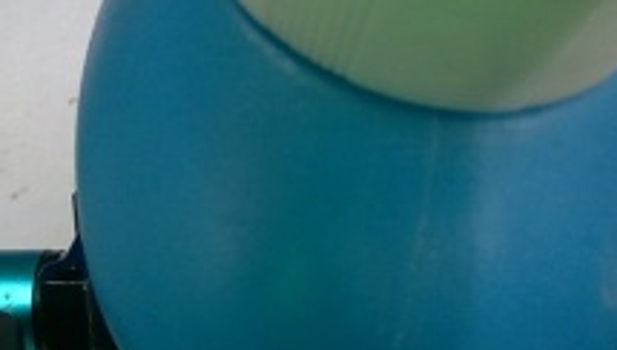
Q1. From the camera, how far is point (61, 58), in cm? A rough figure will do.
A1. 29

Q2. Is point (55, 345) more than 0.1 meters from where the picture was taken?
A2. no

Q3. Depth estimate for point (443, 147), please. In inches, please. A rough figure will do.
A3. 2

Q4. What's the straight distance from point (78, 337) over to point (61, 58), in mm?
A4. 243

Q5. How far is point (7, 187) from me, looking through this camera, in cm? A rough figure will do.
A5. 25

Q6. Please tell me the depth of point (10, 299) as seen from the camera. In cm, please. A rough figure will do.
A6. 7

